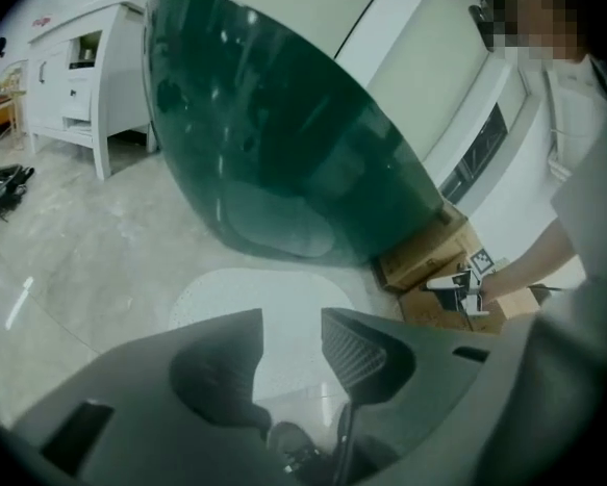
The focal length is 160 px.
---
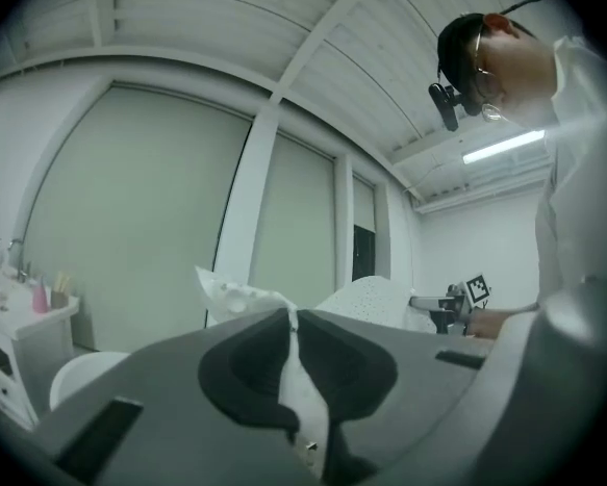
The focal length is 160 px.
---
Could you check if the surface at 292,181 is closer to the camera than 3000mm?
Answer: yes
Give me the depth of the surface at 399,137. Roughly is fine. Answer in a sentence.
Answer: The range from the camera to the surface at 399,137 is 1584mm.
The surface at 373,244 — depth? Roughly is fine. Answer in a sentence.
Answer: Seen from the camera, the surface at 373,244 lies at a depth of 2066mm.
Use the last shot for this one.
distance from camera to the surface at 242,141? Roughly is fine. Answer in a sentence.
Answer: The estimated depth of the surface at 242,141 from the camera is 1140mm.
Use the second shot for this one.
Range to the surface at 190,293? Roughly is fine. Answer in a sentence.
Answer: The range from the camera to the surface at 190,293 is 825mm.
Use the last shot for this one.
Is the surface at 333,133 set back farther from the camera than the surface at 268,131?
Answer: yes
